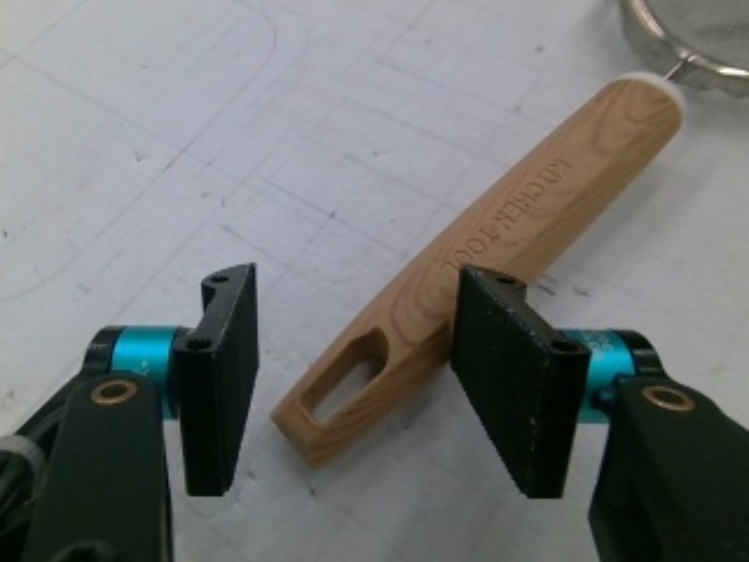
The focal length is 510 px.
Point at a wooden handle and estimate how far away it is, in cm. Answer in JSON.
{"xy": [525, 221], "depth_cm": 9.9}
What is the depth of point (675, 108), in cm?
10.8
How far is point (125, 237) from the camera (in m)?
0.152
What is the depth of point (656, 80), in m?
0.111
